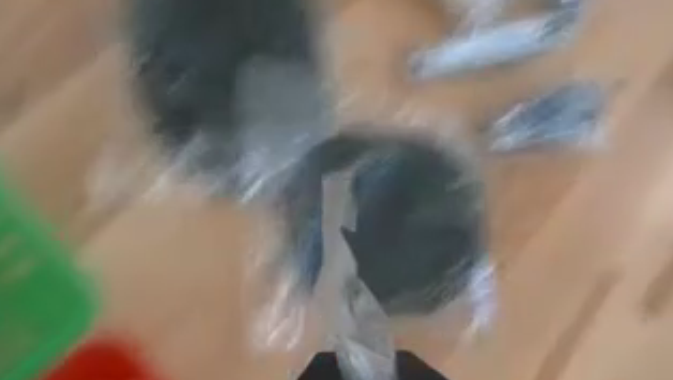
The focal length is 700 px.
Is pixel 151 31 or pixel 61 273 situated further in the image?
pixel 151 31

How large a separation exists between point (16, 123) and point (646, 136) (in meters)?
0.312

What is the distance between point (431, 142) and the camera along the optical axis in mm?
302

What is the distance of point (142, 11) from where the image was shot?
24.3 centimetres

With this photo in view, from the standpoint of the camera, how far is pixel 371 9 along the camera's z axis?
29.7cm

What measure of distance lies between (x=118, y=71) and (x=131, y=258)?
6.3 cm

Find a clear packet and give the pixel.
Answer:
(356, 376)

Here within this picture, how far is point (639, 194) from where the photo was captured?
1.216ft

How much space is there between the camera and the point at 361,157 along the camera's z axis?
27.9 cm

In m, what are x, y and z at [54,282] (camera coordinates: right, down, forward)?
(-0.072, 0.024, 0.174)

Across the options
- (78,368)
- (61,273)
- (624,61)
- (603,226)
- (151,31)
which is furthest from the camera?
(624,61)

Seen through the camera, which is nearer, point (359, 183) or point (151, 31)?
point (151, 31)

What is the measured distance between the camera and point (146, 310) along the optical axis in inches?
9.01

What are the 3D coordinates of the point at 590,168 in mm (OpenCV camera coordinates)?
(126, -10, 354)

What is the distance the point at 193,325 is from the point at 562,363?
182 mm

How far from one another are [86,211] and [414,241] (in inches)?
5.03

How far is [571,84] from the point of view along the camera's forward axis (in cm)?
35.5

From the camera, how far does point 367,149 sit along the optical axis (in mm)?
283
